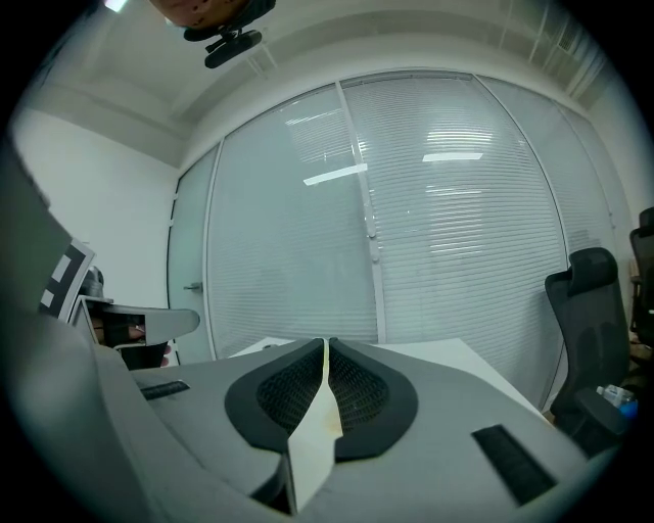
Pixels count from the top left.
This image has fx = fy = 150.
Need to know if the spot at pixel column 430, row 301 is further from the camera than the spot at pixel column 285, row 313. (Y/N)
N
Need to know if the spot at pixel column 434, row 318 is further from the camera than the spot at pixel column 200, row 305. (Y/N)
N
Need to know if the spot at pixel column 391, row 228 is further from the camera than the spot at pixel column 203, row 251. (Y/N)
N
